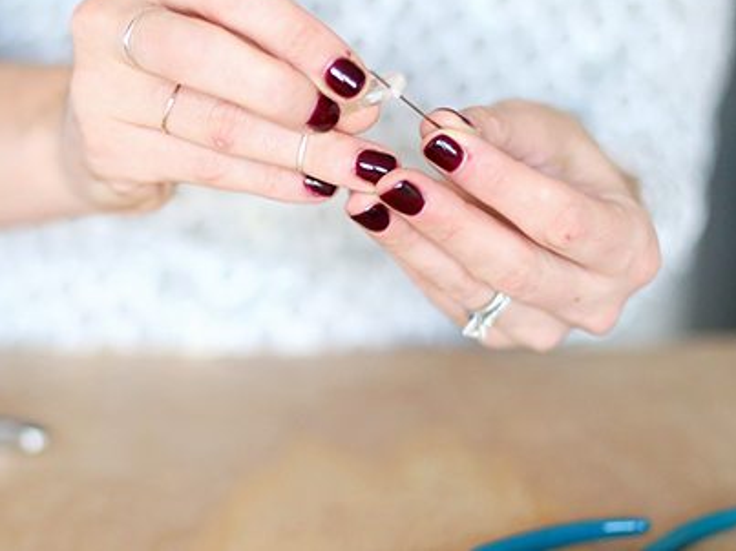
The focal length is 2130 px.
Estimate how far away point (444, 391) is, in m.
0.832
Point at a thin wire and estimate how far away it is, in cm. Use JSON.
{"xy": [404, 99], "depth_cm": 68.3}
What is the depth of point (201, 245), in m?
0.902
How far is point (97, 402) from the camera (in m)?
0.816
